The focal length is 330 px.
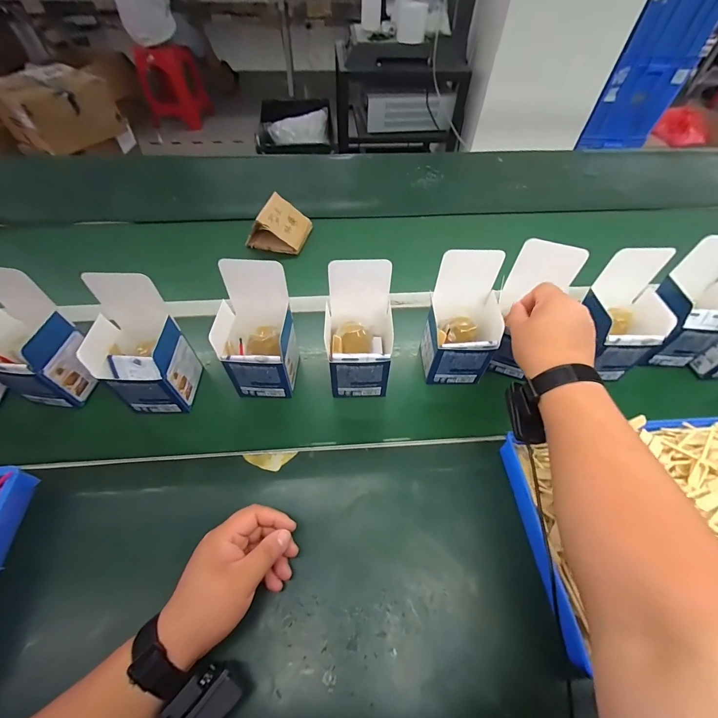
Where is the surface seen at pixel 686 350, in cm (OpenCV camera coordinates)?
(50.6, -1.3, 51.6)

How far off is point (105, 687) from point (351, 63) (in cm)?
233.3

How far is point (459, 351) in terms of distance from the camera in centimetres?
45.5

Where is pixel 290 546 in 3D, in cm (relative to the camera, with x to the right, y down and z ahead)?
(-7.2, 19.7, 35.2)

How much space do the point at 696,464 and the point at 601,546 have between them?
0.237m

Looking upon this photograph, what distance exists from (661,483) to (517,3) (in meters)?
2.158

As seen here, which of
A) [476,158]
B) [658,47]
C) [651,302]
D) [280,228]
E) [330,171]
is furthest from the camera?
[658,47]

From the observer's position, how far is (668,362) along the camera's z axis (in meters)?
0.536

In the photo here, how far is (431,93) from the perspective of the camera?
1.783 metres

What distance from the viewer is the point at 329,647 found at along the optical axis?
331mm

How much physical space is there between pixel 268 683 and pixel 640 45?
2742 millimetres

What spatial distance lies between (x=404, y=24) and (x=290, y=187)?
4.302 feet

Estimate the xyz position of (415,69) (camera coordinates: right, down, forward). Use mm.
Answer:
(305, -1558, 1794)

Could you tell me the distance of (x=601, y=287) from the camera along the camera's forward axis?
18.30 inches

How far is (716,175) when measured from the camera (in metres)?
0.931

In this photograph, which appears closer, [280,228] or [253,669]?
[253,669]

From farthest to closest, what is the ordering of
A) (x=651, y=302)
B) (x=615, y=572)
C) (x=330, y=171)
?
(x=330, y=171)
(x=651, y=302)
(x=615, y=572)

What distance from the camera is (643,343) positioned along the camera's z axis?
0.456 metres

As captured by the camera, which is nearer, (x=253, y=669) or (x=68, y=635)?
(x=253, y=669)

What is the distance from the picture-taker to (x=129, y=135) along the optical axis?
6.766ft

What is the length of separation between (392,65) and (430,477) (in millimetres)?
2193

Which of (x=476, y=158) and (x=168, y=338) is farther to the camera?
(x=476, y=158)

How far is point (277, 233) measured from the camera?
675mm
